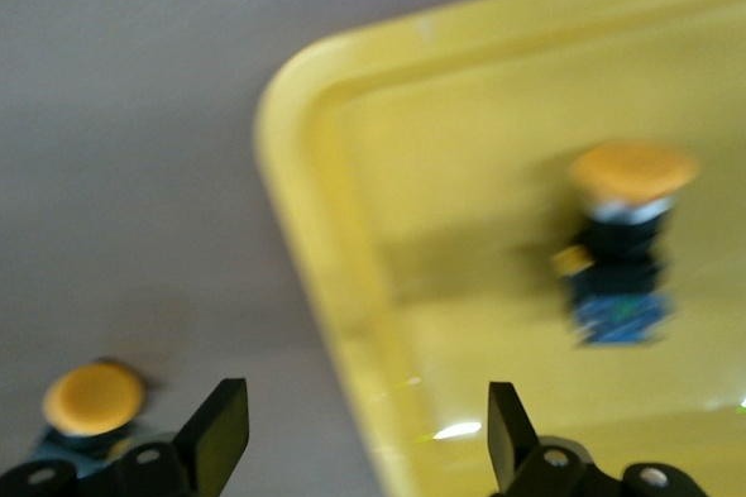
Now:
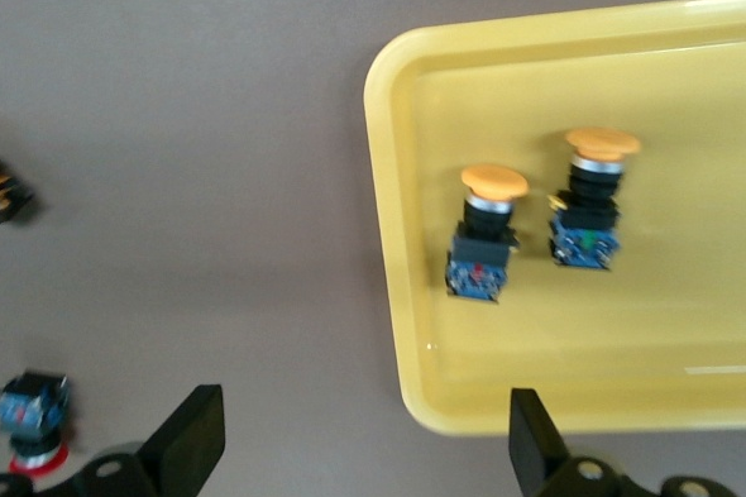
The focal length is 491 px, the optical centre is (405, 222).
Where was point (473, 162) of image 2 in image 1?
[447, 209]
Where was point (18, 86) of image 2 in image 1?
out of view
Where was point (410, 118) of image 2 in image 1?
[346, 162]
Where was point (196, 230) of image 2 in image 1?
[100, 335]
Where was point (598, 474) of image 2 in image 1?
on the gripper
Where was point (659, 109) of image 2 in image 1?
[714, 101]
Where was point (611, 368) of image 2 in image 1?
[667, 439]
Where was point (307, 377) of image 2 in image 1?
[283, 482]
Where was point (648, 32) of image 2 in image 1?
out of view
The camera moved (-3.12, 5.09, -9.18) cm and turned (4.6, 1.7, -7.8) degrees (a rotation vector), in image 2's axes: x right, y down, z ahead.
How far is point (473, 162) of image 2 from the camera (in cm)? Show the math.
Match in image 1: (447, 209)
Lens distortion: small
Corrected for the turn = (447, 209) rotated by (-4.6, -1.7, 7.8) degrees = (431, 253)
Disparity in y = 253 − 162 = 91 px
Pixels from centre = 253 − 222 = 31 px
Depth = (focal length × move down − pixels from centre × move ahead) / disparity = (491 × 5.09 − 31 × (-9.18)) / 91 = (2499.19 − (-284.58)) / 91 = 2783.77 / 91 = 30.6 cm
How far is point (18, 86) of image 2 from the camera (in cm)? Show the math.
Match in image 1: out of view, so can't triangulate
Depth by eye ≈ 31.1 cm
